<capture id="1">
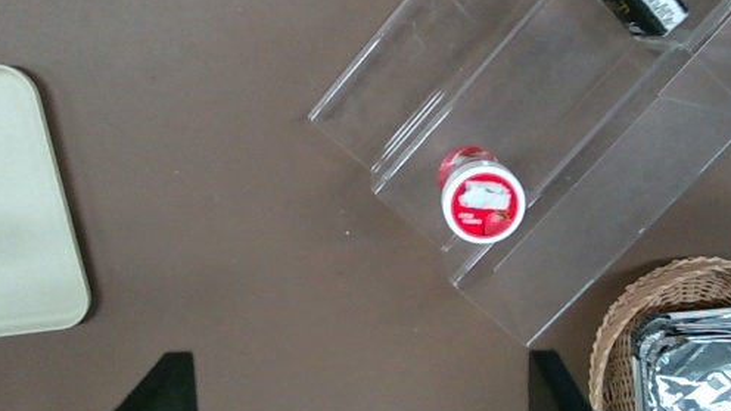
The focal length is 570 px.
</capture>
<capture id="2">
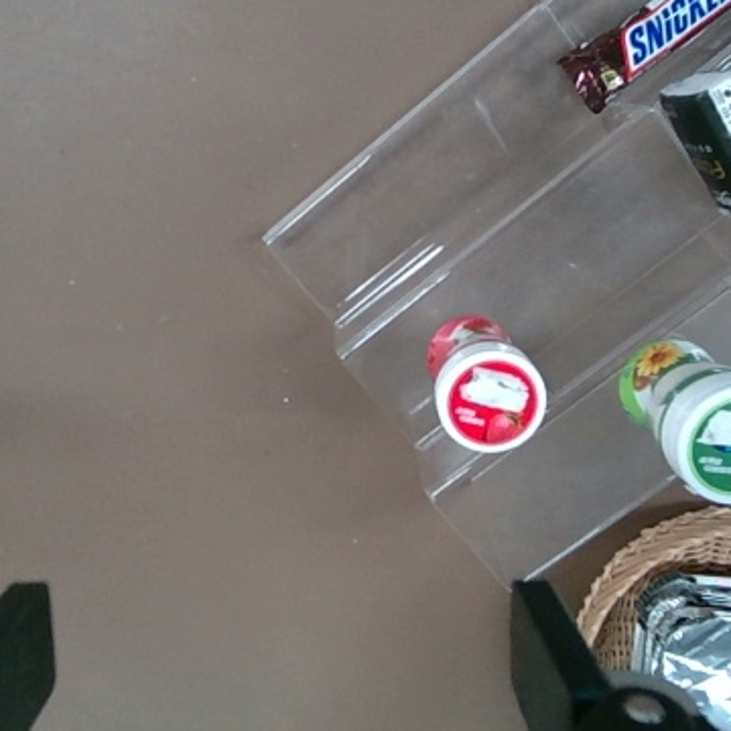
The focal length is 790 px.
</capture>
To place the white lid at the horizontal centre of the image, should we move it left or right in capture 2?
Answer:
Left
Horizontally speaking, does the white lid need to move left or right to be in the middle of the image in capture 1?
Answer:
Left
